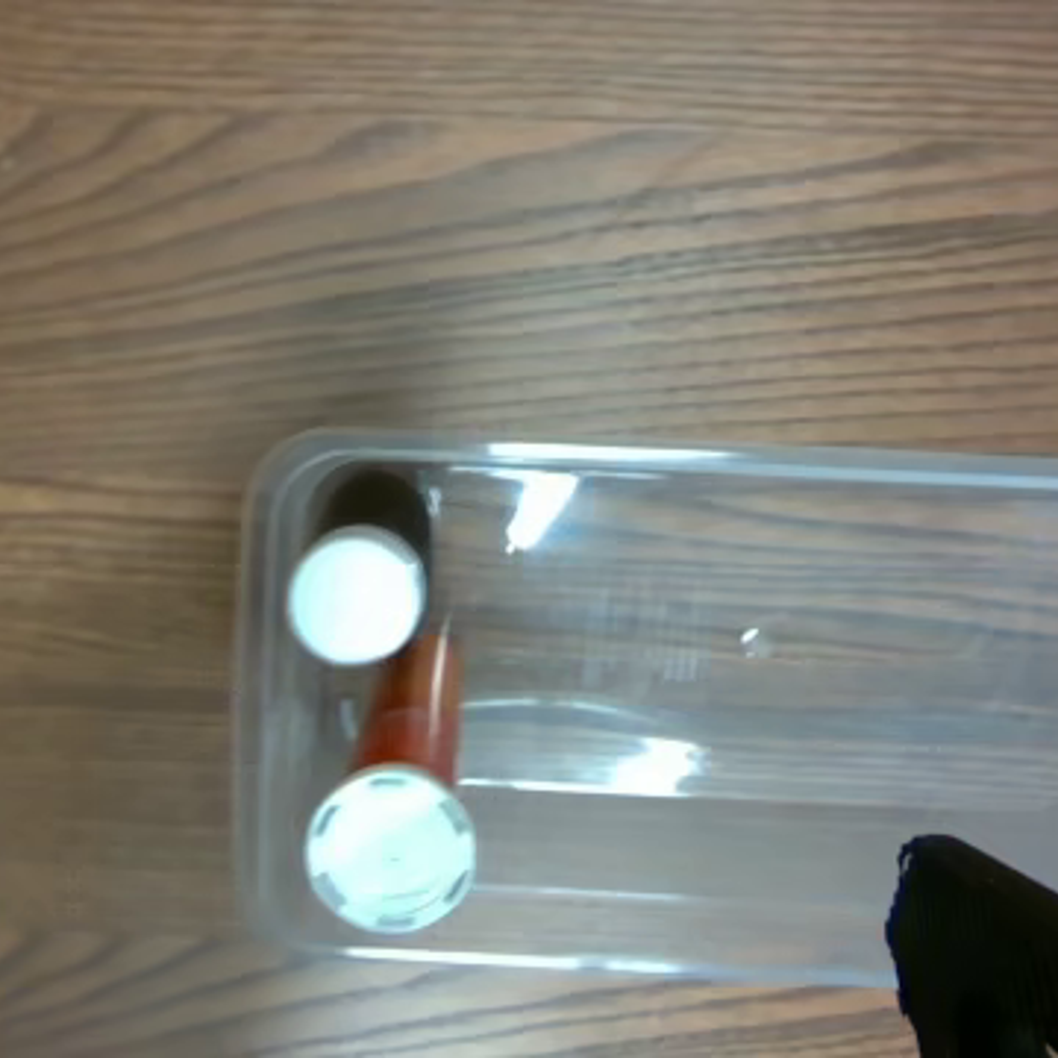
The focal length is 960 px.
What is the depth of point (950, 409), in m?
0.32
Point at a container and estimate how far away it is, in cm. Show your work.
Position in the image: (824, 656)
Edges: (796, 981), (815, 452)
Size in the image = sqrt((815 - 796)^2 + (981 - 452)^2) = 529 px
Actual size: about 19.1 cm
Depth = focal length * actual size / size in the image = 960 * 19.1 / 529 = 34.7 cm
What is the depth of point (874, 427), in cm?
32.3
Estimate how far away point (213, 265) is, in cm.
31.4
